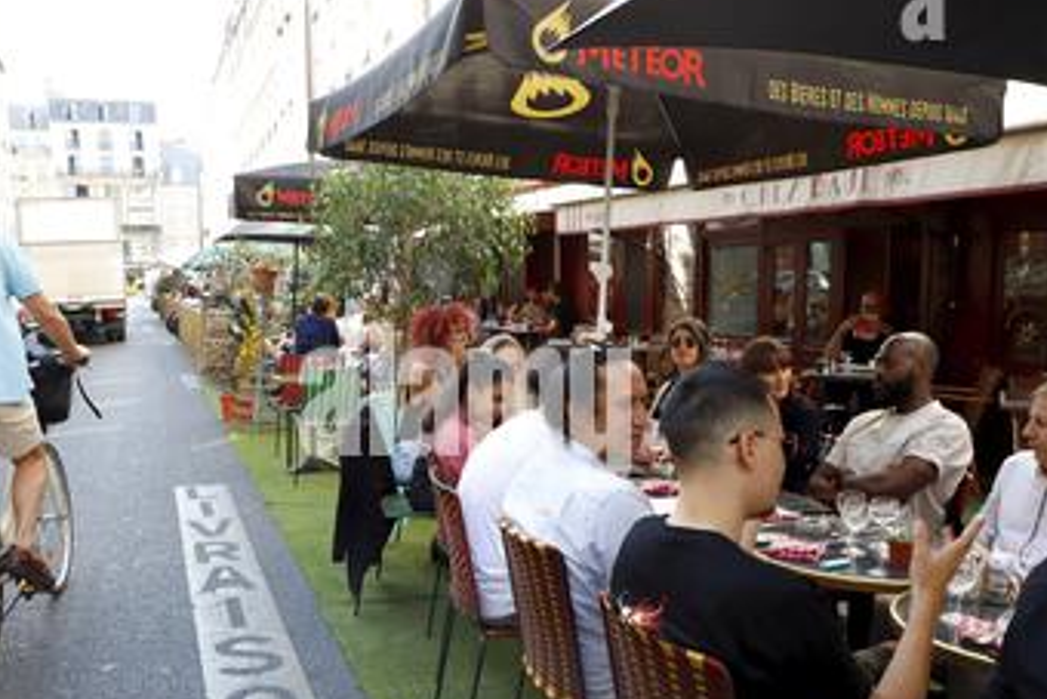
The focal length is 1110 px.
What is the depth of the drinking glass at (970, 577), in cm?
326.0
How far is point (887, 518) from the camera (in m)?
3.965
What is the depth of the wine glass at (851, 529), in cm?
386.1
